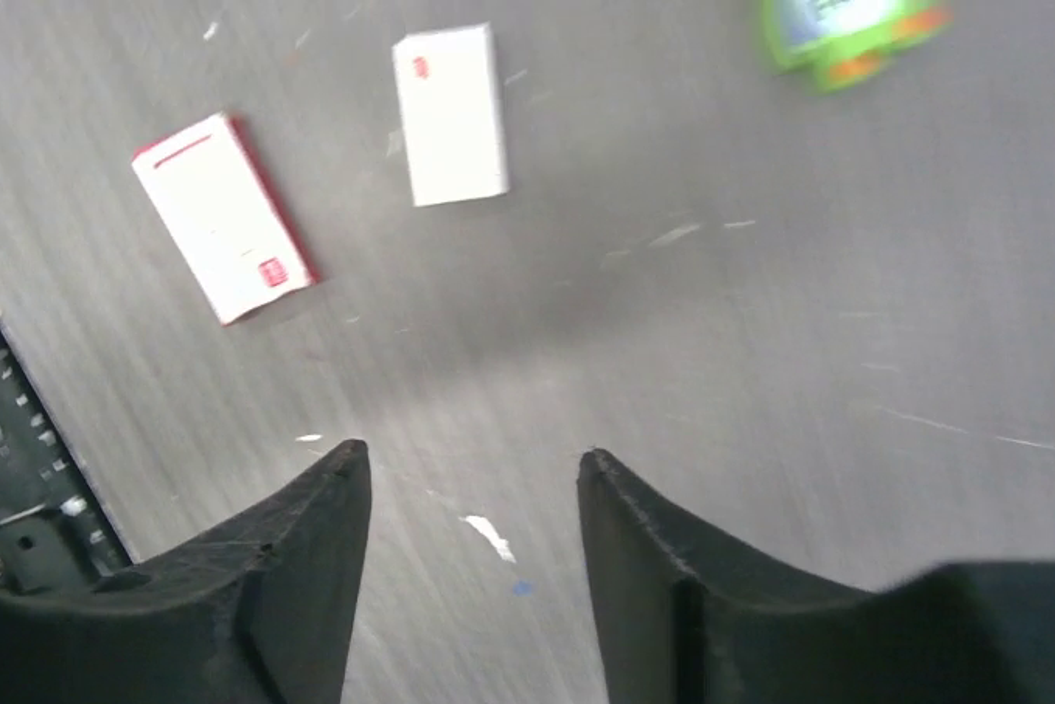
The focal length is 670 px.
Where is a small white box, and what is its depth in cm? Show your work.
Pixel: (446, 76)
Edges: (401, 122), (500, 109)
Size in pixels = √((500 - 401)² + (122 - 109)²) = 100 px
Actual size ≈ 3.5 cm
Depth = focal length · actual size / size in pixels = 670 · 3.5 / 100 = 23.4 cm
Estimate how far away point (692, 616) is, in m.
0.08
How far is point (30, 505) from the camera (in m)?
0.29
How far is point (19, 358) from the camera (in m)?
0.27
